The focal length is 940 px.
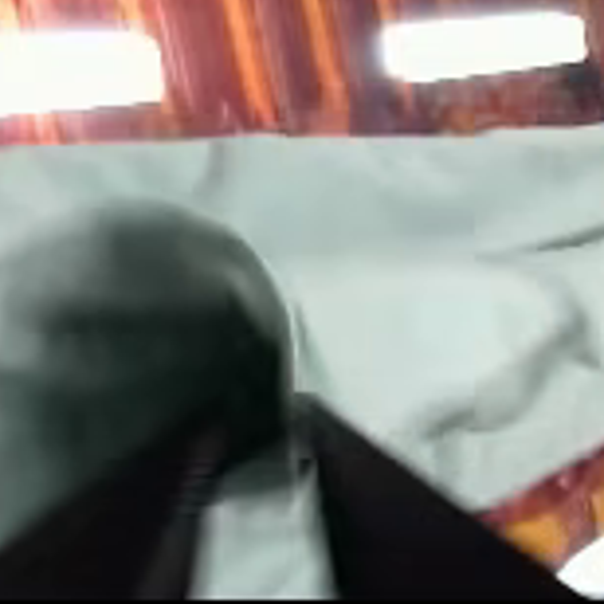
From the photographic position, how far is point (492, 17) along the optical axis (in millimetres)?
400

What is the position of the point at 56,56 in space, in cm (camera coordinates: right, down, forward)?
(-7.2, -7.3, 27.4)

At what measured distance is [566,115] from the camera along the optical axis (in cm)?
43.4

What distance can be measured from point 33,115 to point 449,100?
18.1 centimetres

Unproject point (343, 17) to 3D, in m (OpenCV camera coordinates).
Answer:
(0.015, -0.105, 0.346)

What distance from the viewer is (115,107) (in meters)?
0.29

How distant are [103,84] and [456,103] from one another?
6.35 inches

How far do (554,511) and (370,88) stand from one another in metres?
0.21

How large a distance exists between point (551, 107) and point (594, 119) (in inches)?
1.33

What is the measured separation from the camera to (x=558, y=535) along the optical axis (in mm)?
441

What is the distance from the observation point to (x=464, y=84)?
389 mm

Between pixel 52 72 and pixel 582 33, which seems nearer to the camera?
pixel 52 72

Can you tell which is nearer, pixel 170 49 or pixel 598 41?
pixel 170 49

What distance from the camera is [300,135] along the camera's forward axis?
33.5cm

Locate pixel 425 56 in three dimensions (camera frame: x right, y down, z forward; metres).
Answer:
(0.049, -0.097, 0.374)

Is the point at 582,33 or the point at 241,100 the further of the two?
the point at 582,33

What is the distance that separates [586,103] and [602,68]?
2.2 cm

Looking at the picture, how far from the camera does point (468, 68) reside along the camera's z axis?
1.283 feet

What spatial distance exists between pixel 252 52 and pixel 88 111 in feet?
0.22

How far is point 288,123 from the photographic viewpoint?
1.083 feet

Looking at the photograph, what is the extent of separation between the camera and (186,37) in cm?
30.2
